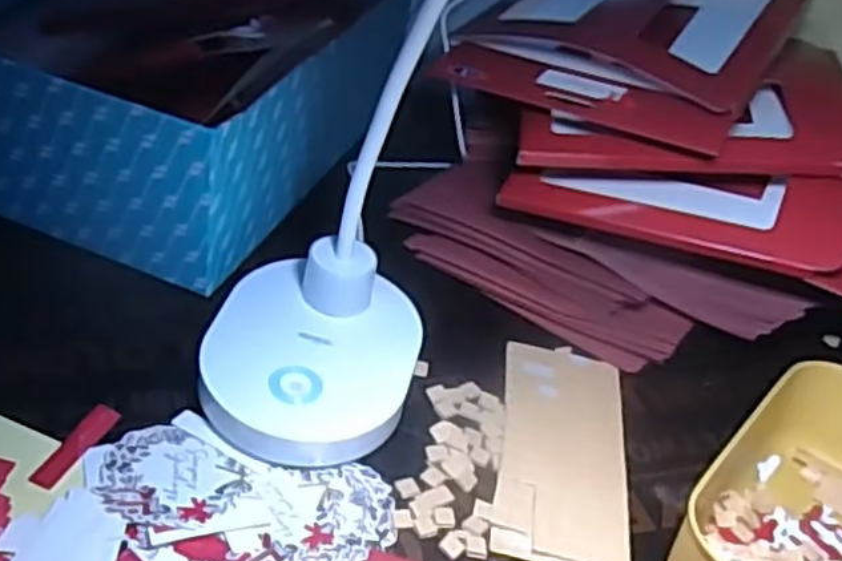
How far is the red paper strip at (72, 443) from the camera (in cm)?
44.8
